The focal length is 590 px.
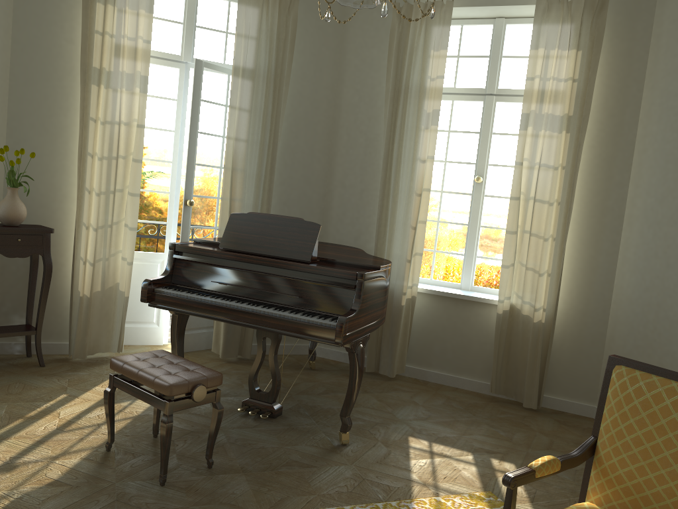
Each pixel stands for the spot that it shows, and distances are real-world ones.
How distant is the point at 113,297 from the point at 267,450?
2.30 metres

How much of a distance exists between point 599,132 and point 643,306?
1447 millimetres

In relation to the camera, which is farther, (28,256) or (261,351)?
(28,256)

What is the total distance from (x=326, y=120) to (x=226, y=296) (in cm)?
245

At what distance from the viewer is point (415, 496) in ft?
10.7

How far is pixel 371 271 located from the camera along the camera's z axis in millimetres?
3737

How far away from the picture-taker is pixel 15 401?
13.1 ft

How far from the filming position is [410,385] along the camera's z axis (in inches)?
208

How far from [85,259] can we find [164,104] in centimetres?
163

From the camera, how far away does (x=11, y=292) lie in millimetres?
4922

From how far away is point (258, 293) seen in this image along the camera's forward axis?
3.91m

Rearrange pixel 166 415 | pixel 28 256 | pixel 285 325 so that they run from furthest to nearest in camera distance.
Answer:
pixel 28 256 → pixel 285 325 → pixel 166 415

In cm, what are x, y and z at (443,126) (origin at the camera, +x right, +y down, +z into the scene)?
(101, -123, 566)

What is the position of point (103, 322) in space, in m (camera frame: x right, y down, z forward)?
(-2.04, 0.59, 5.10)

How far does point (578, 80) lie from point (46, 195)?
4472 millimetres

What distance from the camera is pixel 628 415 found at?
7.21ft

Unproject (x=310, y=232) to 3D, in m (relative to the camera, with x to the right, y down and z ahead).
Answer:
(-0.19, -0.15, 3.90)

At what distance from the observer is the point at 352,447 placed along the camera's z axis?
382cm

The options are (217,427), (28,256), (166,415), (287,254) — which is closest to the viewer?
(166,415)

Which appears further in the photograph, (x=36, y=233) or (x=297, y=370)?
(x=297, y=370)

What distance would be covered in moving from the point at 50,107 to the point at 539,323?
4.43 meters

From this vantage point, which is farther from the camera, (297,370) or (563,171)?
(297,370)

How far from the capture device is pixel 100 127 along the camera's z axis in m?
4.83
